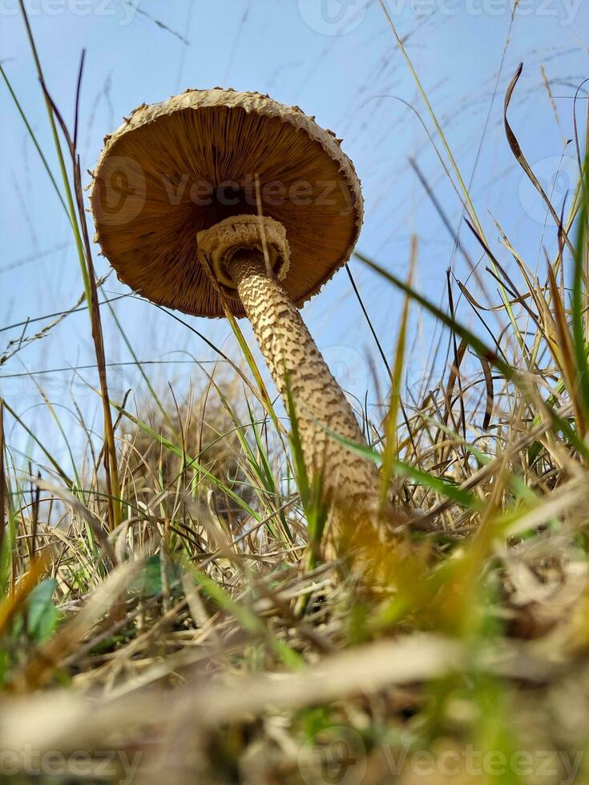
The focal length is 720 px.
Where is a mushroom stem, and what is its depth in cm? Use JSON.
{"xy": [304, 381], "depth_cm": 39.1}
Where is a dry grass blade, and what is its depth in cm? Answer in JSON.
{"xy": [524, 162], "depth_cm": 39.4}
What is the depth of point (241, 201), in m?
0.511
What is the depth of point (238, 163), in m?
0.478
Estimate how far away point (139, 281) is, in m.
0.569
